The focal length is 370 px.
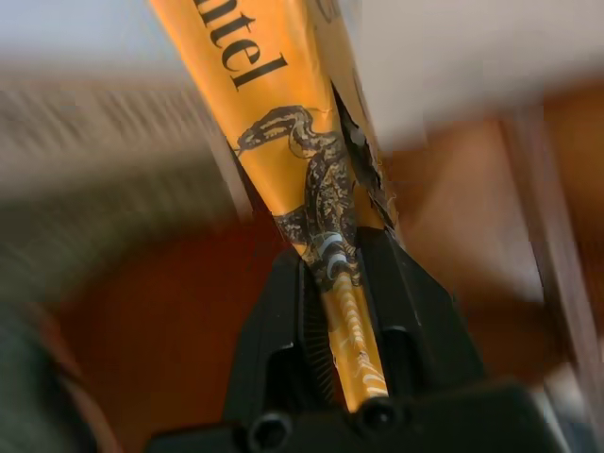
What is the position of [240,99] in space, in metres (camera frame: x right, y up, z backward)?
(-0.012, 0.026, -0.074)

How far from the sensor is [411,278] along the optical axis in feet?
0.240

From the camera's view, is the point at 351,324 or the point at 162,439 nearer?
the point at 162,439

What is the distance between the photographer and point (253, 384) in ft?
0.211

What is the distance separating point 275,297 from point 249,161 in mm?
29

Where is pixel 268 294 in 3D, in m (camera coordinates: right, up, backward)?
(-0.007, -0.014, -0.079)

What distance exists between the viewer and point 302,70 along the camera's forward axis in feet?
0.240

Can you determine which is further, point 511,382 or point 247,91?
point 247,91

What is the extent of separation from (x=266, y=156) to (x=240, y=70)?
1.7cm

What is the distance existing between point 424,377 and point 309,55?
0.206ft

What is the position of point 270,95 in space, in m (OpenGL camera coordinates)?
(-0.006, 0.027, -0.074)

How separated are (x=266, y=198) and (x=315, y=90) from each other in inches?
0.97

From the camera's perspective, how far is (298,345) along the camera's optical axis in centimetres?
6.8

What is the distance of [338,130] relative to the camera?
0.077m

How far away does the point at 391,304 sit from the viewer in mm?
69

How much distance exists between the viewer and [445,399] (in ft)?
0.163

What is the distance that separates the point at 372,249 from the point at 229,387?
0.132 feet

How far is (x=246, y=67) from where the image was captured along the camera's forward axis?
73 millimetres

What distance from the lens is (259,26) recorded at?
0.232 ft

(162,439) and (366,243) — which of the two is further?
(366,243)
